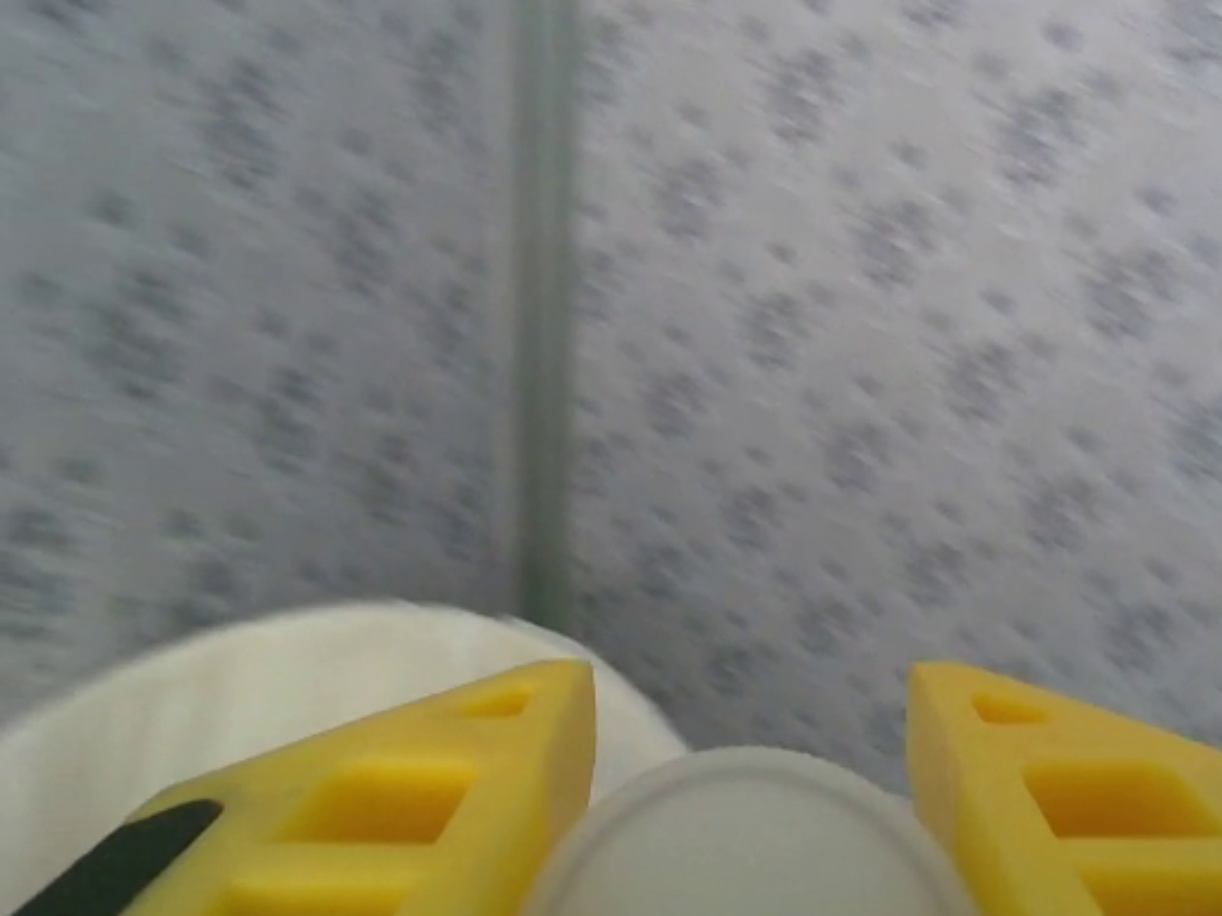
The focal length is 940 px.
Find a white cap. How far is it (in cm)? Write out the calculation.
Pixel: (732, 838)
Opposite edges: (563, 840), (933, 840)
Span in pixels = 933 - 563 = 370 px
Actual span: about 2.8 cm
Depth = focal length * actual span / span in pixels = 940 * 2.8 / 370 = 7.1 cm
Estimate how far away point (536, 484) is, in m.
0.616
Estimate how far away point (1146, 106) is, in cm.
41.6
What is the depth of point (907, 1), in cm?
43.5
